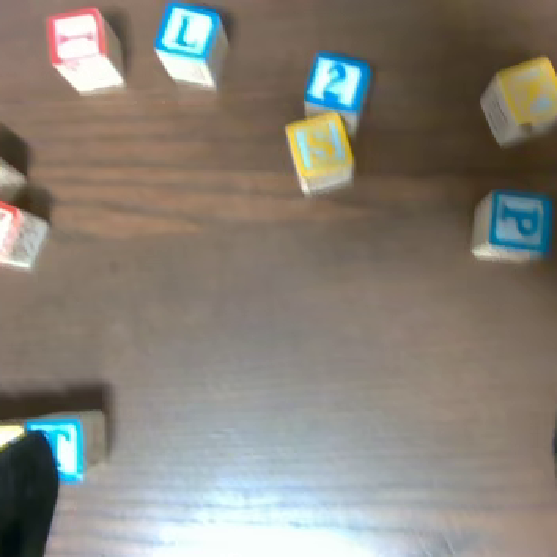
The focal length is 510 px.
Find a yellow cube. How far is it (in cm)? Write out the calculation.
Position in the image: (315, 134)
Edges: (313, 119), (330, 189)
Size in the image = sqrt((330 - 313)**2 + (189 - 119)**2) = 72 px
True size ~ 4.0 cm
Distance = focal length * true size / size in the image = 510 * 4.0 / 72 = 28.3 cm
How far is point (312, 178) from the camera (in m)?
0.274
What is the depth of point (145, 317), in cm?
29.4
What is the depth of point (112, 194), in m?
0.304
